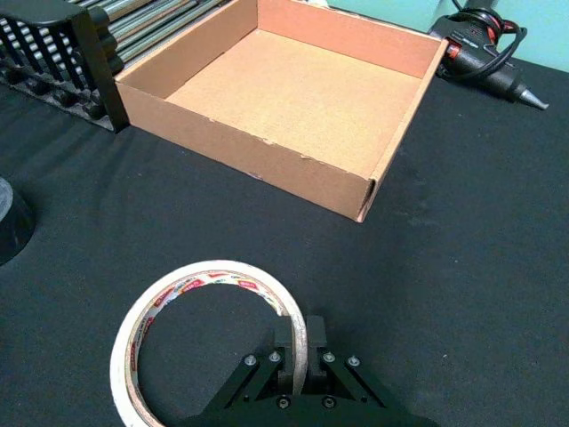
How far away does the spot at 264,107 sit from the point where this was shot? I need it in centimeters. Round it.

29 cm

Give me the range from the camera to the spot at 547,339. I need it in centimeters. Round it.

19 cm

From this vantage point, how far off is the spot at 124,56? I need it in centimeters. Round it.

25 cm

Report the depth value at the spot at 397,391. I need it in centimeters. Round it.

17 cm

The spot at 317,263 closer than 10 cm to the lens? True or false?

false

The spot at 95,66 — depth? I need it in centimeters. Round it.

23 cm

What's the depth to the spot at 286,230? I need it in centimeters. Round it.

22 cm

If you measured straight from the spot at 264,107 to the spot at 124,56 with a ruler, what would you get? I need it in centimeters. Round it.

11 cm

